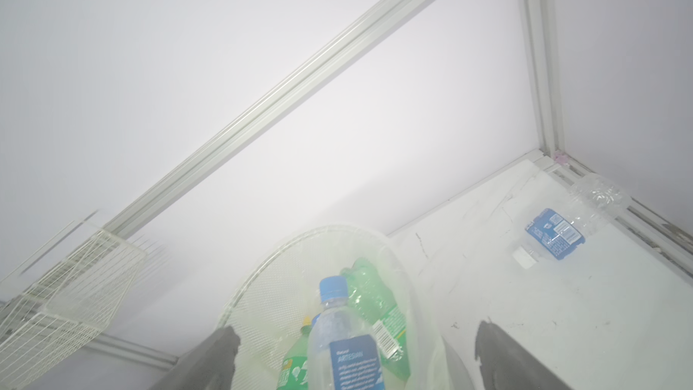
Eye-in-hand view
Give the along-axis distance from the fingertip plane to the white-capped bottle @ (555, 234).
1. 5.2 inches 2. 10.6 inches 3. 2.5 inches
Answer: 2. 10.6 inches
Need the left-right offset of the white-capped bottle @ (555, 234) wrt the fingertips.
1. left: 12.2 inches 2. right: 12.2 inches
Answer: 2. right: 12.2 inches
